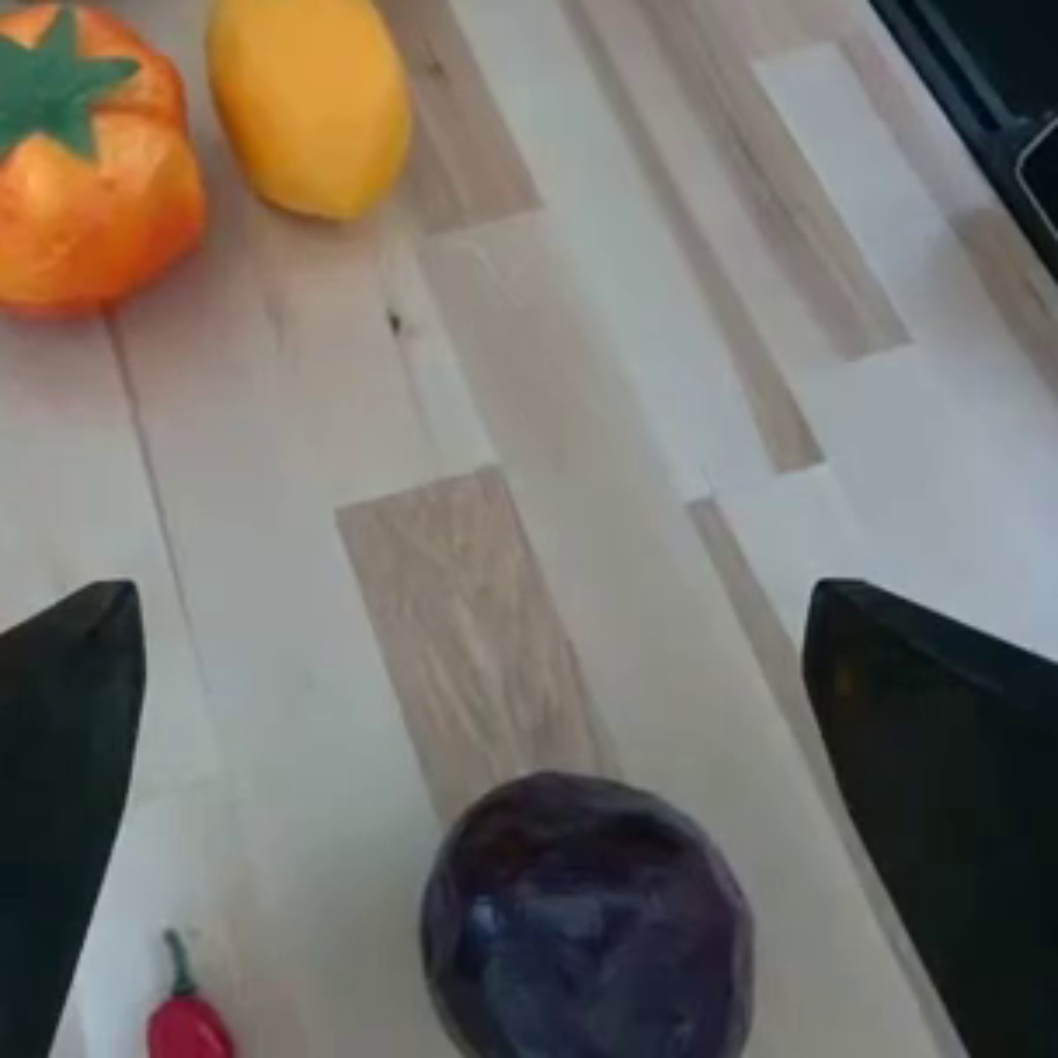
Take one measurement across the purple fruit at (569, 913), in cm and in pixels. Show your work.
Real size ≈ 6.5 cm
Opposite edges: (419, 913), (753, 913)
Size in the image = 753 − 419 = 334 px
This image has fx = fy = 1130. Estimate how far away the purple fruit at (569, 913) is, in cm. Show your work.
Distance = focal length × real size ÷ size in the image = 1130 × 6.5 ÷ 334 = 22.0 cm
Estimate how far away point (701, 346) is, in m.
0.319
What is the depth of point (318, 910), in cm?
25.1
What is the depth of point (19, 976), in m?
0.079
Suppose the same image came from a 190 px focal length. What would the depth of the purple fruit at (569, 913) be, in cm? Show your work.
Distance = focal length × real size ÷ size in the image = 190 × 6.5 ÷ 334 = 3.7 cm
